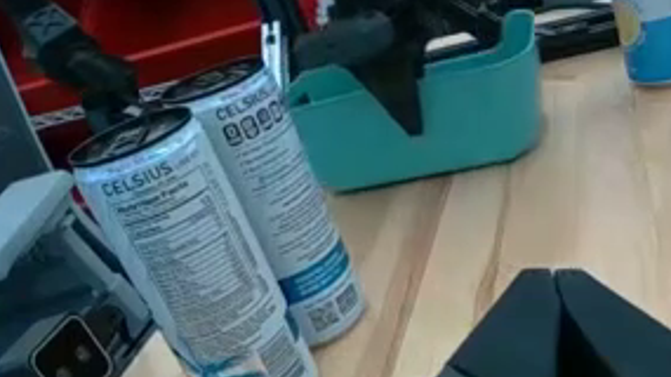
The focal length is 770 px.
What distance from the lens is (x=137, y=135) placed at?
347 millimetres

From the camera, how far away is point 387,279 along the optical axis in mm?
476

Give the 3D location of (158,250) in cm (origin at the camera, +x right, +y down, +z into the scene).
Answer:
(-7.2, 2.6, 34.3)

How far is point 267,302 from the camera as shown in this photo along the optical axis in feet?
1.23

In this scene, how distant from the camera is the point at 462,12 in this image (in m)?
0.54

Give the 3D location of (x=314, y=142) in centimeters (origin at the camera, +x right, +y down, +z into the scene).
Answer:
(-1.3, -3.5, 59.6)

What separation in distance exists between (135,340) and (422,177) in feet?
0.75

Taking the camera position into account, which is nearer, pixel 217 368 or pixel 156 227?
pixel 156 227

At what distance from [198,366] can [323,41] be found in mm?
194

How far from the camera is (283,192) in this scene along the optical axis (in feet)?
1.32

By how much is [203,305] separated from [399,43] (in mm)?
221

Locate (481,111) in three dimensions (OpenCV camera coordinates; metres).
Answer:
(0.107, -0.056, 0.545)

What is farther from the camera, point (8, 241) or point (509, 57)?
point (8, 241)

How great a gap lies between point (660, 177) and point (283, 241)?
0.784 ft

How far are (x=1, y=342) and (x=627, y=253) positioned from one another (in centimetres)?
123.7

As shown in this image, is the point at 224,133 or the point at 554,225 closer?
the point at 224,133

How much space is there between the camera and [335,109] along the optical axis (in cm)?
57.5

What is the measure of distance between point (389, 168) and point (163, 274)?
274 millimetres

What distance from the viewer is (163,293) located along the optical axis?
35.5 centimetres

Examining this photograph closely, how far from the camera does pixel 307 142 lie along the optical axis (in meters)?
0.60

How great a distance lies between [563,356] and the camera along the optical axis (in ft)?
0.27

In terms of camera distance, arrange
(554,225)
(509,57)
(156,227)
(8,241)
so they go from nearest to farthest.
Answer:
(156,227), (554,225), (509,57), (8,241)

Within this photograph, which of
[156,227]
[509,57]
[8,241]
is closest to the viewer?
[156,227]
